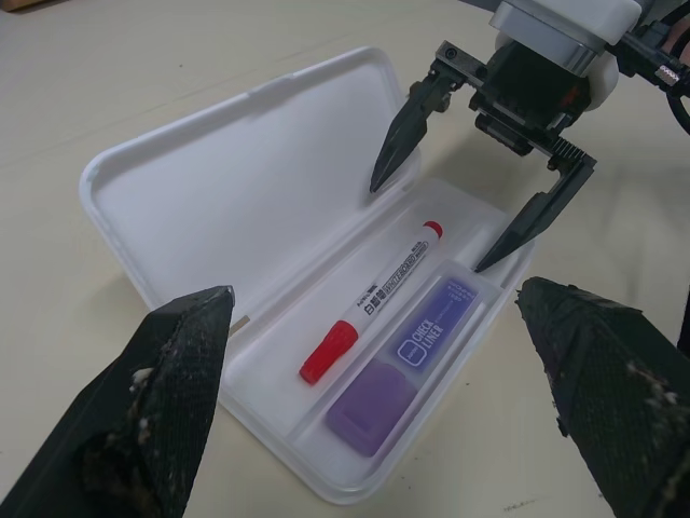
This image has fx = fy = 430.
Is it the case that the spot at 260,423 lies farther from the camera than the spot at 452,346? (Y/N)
N.

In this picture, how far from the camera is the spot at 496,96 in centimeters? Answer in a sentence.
In this image, the depth of the spot at 496,96 is roughly 20.7 cm.

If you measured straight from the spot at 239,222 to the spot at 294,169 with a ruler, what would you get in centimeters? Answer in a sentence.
From the spot at 239,222 to the spot at 294,169 it is 4.4 cm.

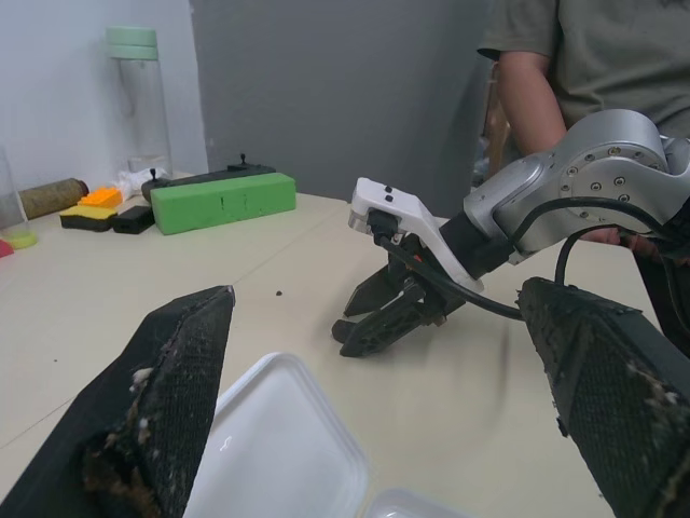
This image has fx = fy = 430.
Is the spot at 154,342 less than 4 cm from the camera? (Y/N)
N.

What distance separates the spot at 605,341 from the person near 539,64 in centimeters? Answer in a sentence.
A string stretched from the spot at 605,341 to the person near 539,64 would measure 78.7 cm.

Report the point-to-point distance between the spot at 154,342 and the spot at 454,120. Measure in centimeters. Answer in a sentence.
The estimated distance from the spot at 454,120 to the spot at 154,342 is 90.7 cm.

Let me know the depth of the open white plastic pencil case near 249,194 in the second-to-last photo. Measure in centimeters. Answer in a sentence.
Seen from the camera, the open white plastic pencil case near 249,194 in the second-to-last photo lies at a depth of 20.2 cm.

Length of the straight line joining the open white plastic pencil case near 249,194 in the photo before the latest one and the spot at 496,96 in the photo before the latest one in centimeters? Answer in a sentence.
As the crow flies, the open white plastic pencil case near 249,194 in the photo before the latest one to the spot at 496,96 in the photo before the latest one is 13.0 cm.

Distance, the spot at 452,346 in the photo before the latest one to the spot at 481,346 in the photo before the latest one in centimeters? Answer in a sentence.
Measured in 3D, the distance from the spot at 452,346 in the photo before the latest one to the spot at 481,346 in the photo before the latest one is 2.4 cm.

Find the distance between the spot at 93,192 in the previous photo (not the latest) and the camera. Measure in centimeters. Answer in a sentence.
The camera is separated from the spot at 93,192 in the previous photo (not the latest) by 15.6 cm.

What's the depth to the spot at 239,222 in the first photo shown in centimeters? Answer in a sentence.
The estimated depth of the spot at 239,222 in the first photo shown from the camera is 19.9 cm.

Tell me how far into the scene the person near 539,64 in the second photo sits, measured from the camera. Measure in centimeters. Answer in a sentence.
Looking through the camera, the person near 539,64 in the second photo is about 71.4 cm away.

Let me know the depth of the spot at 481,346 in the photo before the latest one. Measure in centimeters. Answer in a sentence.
Measured from the camera, the spot at 481,346 in the photo before the latest one is 22.2 cm away.

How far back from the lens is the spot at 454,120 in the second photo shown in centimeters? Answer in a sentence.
The distance between the lens and the spot at 454,120 in the second photo shown is 88.1 cm.

